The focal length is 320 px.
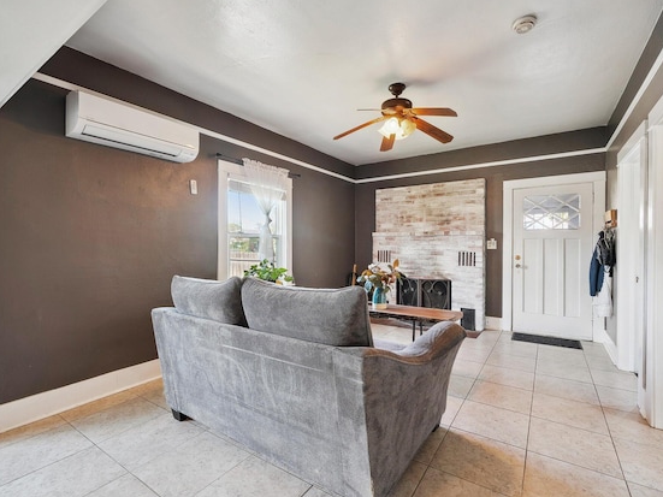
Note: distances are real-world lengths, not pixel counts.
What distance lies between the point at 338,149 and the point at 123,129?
2.94 m

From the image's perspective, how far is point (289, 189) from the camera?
4365mm

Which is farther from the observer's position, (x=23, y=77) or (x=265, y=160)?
(x=265, y=160)

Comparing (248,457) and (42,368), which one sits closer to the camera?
(248,457)

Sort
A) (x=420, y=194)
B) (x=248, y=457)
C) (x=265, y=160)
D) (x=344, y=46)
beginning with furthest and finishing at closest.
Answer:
(x=420, y=194)
(x=265, y=160)
(x=344, y=46)
(x=248, y=457)

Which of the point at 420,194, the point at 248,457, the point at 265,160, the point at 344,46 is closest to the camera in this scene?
the point at 248,457

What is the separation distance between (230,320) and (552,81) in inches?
129

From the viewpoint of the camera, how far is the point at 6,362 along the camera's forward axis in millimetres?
2233

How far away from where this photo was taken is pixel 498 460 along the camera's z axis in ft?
5.65

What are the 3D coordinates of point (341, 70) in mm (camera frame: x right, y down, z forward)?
(90, -1477, 2647)

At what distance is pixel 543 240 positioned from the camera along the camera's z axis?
410 centimetres

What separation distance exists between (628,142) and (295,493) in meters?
3.53

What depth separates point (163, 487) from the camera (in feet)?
5.35

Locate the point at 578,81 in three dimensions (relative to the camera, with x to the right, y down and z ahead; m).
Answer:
(2.19, -1.48, 2.69)

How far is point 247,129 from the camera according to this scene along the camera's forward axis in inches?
151

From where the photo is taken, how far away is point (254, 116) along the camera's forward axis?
3684 mm

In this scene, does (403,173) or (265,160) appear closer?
(265,160)

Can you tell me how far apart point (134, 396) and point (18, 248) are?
1.34 m

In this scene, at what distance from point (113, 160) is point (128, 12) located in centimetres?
111

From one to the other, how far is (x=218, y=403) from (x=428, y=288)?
144 inches

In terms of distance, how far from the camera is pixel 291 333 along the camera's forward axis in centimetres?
154

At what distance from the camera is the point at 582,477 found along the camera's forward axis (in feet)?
5.16

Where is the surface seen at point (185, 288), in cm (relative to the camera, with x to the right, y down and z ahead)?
(-91, 25, 208)
